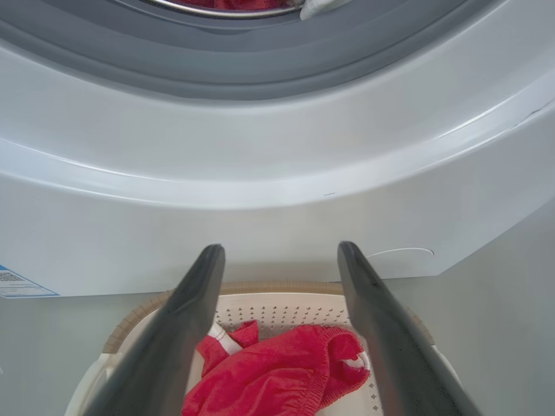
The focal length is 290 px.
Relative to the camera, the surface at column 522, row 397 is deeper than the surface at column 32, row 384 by 6.7 cm.
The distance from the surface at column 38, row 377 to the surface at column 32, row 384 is 0.8 cm.
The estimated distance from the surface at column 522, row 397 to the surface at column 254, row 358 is 42.0 cm.
